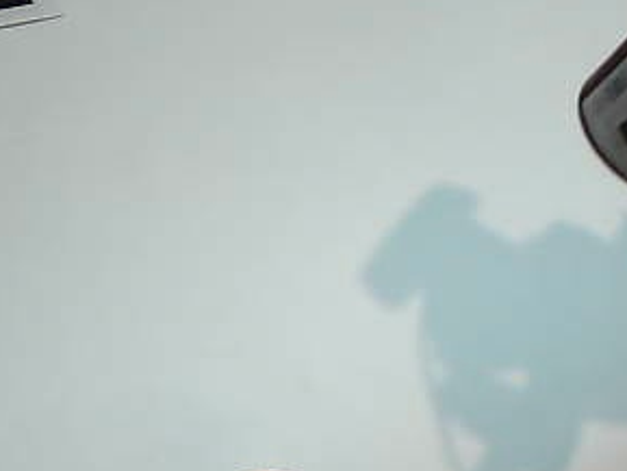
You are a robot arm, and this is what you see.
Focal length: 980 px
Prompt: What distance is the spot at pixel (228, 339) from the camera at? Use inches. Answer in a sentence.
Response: It's about 17.2 inches away.

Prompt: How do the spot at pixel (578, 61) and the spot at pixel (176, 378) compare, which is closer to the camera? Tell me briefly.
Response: The spot at pixel (176, 378), it seems.

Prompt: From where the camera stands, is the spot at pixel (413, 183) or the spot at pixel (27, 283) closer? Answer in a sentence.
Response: The spot at pixel (27, 283) sits closer.

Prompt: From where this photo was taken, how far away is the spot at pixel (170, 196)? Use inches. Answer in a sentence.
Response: The depth is 19.1 inches.

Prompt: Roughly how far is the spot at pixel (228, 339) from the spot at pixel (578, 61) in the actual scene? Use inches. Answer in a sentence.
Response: It comes to 11.8 inches.

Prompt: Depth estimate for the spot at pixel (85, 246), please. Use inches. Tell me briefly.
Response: 18.1 inches from the camera.

